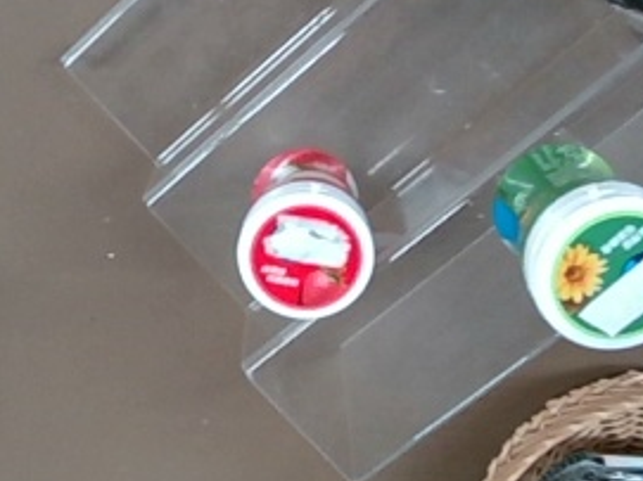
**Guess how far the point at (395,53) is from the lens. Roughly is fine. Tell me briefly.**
51 centimeters.

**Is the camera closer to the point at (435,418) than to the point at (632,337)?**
No

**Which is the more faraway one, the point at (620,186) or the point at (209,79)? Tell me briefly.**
The more distant is the point at (209,79).

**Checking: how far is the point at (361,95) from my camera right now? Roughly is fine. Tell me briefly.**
Looks like 51 centimeters.

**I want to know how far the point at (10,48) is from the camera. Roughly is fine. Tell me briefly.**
Depth: 50 centimeters.

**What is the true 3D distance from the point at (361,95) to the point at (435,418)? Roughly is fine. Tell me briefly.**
Roughly 19 centimeters in a straight line.

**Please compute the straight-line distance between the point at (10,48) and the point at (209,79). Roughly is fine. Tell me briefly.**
Around 11 centimeters.

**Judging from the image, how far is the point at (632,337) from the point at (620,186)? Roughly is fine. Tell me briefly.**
Around 5 centimeters.

